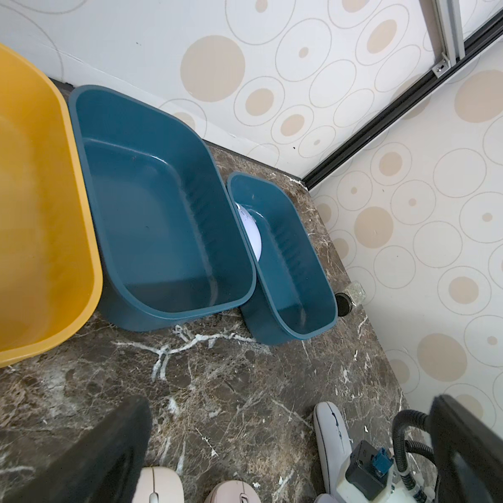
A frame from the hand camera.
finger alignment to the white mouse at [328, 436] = 5 cm to the right; 28 cm down
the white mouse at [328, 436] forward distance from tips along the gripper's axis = 16 cm
